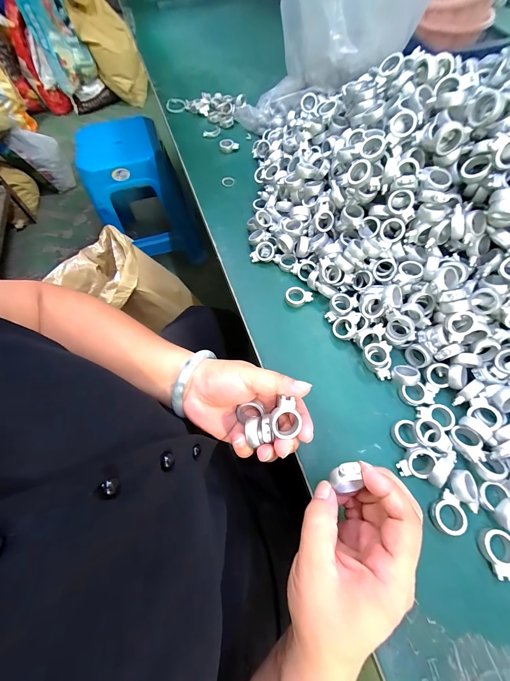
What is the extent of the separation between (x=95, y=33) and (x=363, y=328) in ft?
8.19

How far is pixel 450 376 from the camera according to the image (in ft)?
0.92

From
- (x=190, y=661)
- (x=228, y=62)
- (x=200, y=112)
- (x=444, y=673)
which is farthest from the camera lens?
(x=228, y=62)

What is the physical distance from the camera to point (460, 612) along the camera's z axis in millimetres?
211

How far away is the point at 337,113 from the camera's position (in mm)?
376

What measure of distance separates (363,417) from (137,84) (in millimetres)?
2619

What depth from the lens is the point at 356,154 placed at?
308 mm

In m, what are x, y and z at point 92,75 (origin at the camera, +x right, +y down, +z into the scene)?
(-1.063, -1.733, 1.772)

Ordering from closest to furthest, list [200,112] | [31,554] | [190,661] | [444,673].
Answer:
1. [31,554]
2. [190,661]
3. [444,673]
4. [200,112]

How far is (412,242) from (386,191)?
65 mm

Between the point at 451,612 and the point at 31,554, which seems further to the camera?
the point at 451,612

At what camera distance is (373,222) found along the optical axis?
337 millimetres

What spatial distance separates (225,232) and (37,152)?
66.07 inches

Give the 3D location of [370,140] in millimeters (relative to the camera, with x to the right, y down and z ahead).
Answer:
(128, -222, 300)

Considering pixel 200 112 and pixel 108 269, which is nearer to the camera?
pixel 200 112

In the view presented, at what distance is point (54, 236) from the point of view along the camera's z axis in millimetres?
1456

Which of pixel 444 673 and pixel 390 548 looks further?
pixel 444 673

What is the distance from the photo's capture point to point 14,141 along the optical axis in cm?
134.2

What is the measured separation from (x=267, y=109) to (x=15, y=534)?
638mm

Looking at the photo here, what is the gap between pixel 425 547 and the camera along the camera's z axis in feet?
0.76

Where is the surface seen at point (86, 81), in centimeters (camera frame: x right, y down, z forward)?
(-107.5, -165.0, 172.3)

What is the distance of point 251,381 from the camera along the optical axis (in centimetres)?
22.5

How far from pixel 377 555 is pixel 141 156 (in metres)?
1.13
